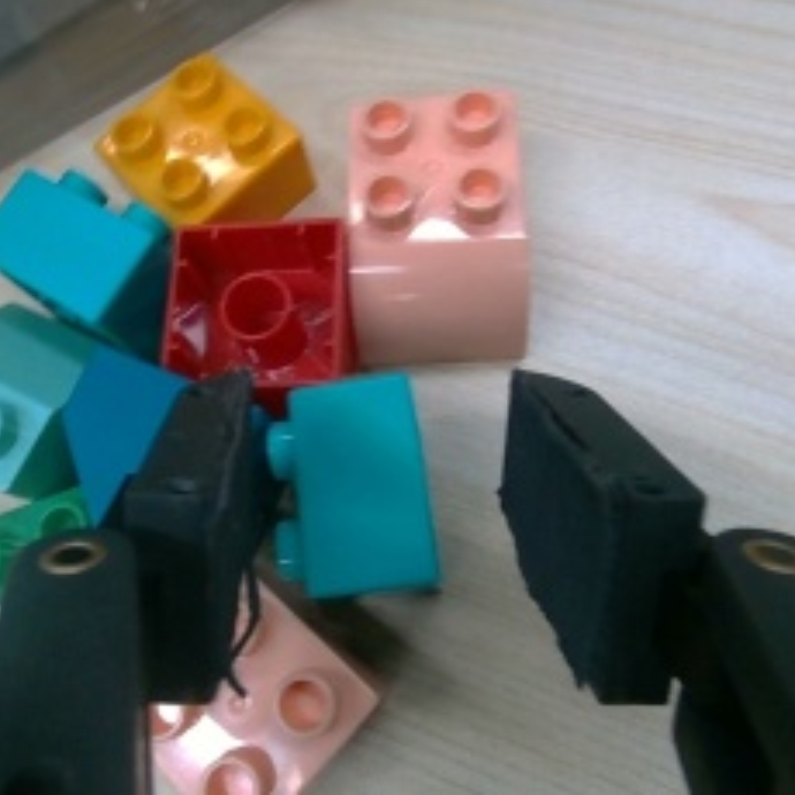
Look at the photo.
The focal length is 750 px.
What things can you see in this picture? Colourful toy bricks, black gripper fingers, a pale wood-grain surface
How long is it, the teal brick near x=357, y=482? Roughly 3 centimeters
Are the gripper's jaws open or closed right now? Open
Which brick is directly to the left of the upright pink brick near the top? The red brick
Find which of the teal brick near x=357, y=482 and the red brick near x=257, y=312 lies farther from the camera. The red brick
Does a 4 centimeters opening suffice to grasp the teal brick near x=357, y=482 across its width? Yes
